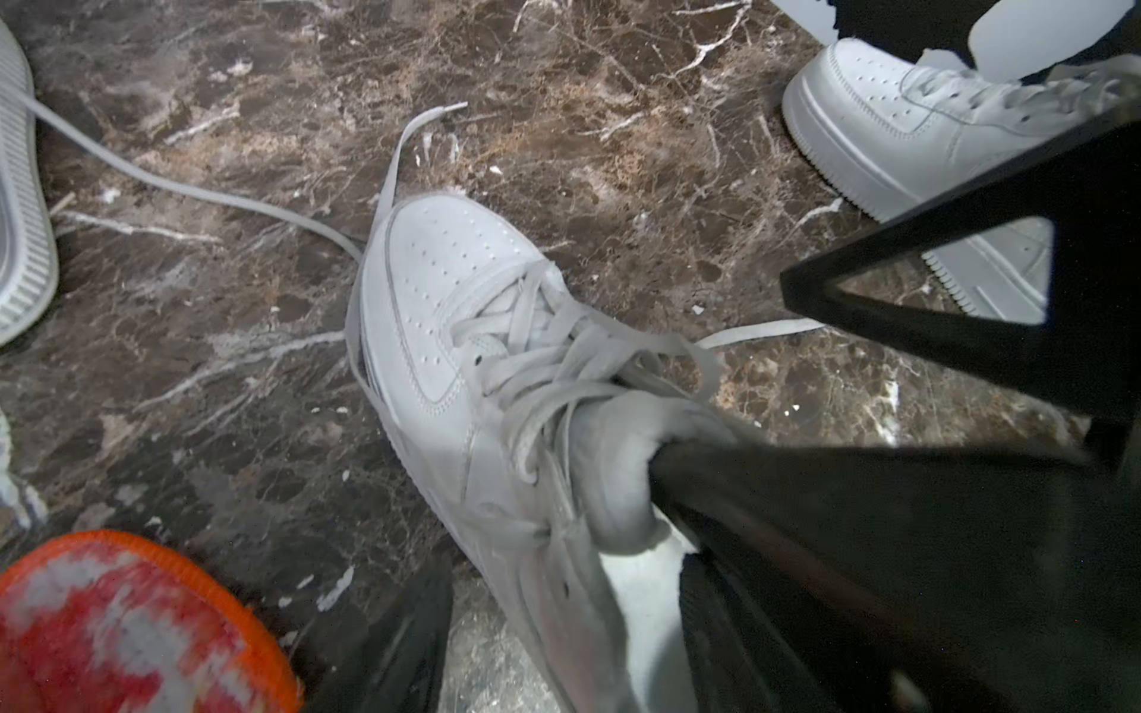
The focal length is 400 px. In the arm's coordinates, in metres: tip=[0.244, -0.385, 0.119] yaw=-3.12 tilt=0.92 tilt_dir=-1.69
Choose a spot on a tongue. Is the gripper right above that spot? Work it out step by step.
Tongue: at (618, 469)
Going straight down, the gripper lands at: (521, 559)
Gap right in the picture ≈ 0.009 m
Gap up in the picture ≈ 0.020 m
Picture right, in the arm's axes = (cos(yaw), sin(yaw)) = (cos(-3.12), sin(-3.12)) = (-1.000, -0.022)
Picture up, in the arm's axes = (-sin(yaw), cos(yaw)) = (0.022, -1.000)
Move = gap right × picture right + gap up × picture up = 0.009 × (-1.000, -0.022) + 0.020 × (0.022, -1.000) = (-0.009, -0.020) m
New position = tip + move = (0.244, -0.385) + (-0.009, -0.020) = (0.235, -0.405) m
Distance to move = √((-0.009)² + (-0.020)²) = 0.022 m
Lined up (within 0.02 m)? 0.022 ≥ 0.02, so no
